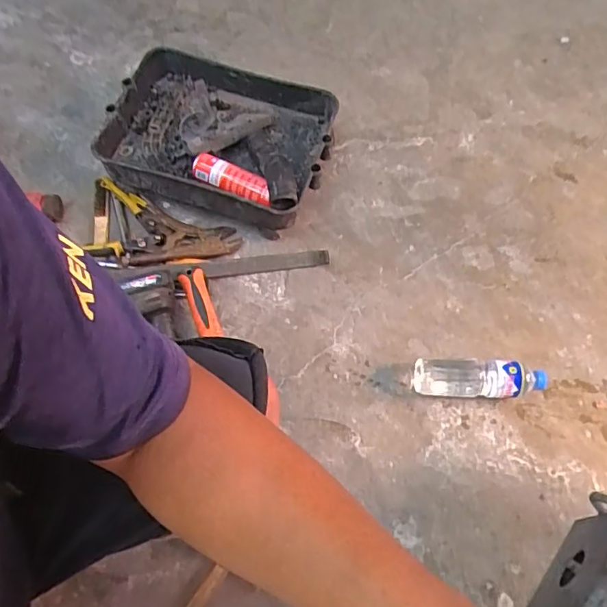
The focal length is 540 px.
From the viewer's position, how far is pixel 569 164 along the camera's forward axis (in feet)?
3.707

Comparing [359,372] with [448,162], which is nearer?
[359,372]

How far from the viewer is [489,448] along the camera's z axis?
0.870m

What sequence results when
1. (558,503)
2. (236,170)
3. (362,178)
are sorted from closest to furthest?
(558,503) < (236,170) < (362,178)

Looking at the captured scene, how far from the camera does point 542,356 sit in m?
0.937

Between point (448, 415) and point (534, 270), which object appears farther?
point (534, 270)

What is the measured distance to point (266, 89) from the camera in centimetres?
102.4

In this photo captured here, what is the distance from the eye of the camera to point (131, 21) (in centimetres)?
120.2

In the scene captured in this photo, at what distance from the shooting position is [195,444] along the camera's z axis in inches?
13.34

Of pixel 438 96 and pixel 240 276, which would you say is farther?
pixel 438 96

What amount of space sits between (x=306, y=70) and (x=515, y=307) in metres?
0.692

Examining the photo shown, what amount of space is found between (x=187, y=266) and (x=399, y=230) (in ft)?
1.303

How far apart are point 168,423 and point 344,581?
142mm

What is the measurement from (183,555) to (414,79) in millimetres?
1057

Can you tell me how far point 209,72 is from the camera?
1.056 meters

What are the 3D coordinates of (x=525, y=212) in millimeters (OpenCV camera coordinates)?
(438, -180, 1068)

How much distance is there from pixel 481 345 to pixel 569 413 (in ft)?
0.578

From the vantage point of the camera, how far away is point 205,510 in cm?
32.7

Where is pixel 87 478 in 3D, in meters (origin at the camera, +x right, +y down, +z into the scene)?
(-0.184, 0.149, 0.460)

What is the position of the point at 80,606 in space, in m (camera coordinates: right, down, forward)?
(-0.314, 0.427, 0.760)

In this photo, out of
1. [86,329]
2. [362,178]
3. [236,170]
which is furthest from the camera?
[362,178]

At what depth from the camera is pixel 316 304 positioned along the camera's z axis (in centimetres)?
96.0

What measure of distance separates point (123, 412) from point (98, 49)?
113.0 cm
